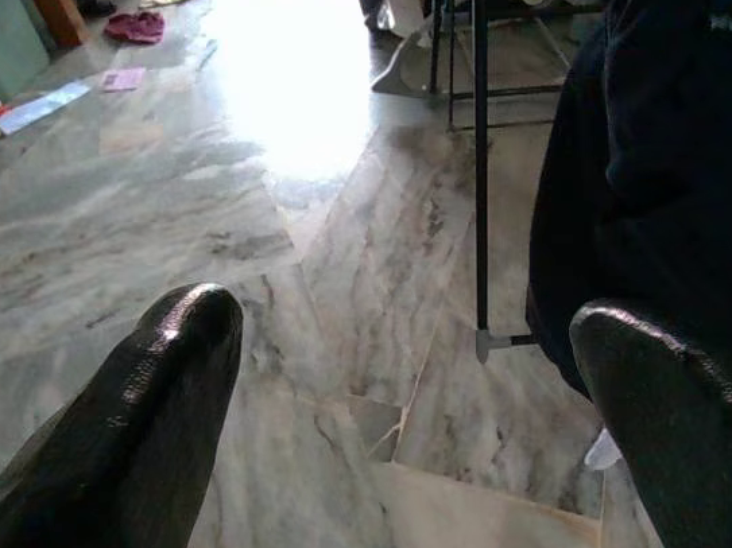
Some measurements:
Would the spot at pixel [406, 284] be more than 60 centimeters from the camera in this shot? True or false?
True.
Give me the depth of the spot at pixel [483, 380].
92.6 centimeters.
camera to the spot at pixel [599, 331] distance pls
9.3 centimeters.
In this image, is the spot at pixel [667, 360] over 20 centimeters away from the camera? True or false?
False.
In the actual world, the spot at pixel [599, 331] is how far from the spot at pixel [372, 216]?
114.2 centimeters.
I need the actual distance from the spot at pixel [316, 234] to the spot at pixel [667, 360], not the on-screen one.
113.8 centimeters.
i need the depth for the spot at pixel [372, 216]
122.7 centimeters.
